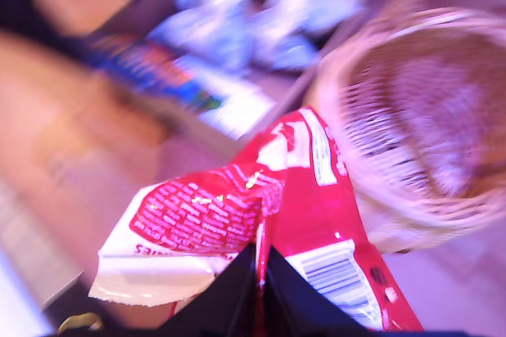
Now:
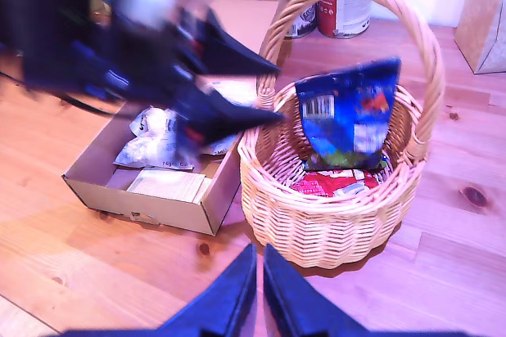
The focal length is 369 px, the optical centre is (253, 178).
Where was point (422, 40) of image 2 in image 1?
out of view
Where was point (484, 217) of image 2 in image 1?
out of view
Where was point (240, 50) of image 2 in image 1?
out of view
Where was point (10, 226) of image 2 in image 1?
[1, 80]
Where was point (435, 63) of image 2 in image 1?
out of view
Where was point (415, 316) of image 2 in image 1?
out of view
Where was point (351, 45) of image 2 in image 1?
out of view
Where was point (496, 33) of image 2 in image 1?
out of view
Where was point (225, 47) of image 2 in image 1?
out of view
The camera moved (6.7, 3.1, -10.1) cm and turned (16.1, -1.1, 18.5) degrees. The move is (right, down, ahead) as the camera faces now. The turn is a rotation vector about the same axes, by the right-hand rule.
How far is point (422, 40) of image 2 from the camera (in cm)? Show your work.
Same point in image 1: out of view, so can't triangulate
Depth by eye ≈ 26.8 cm
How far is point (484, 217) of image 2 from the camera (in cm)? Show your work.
Same point in image 1: out of view, so can't triangulate
Depth by eye ≈ 42.3 cm
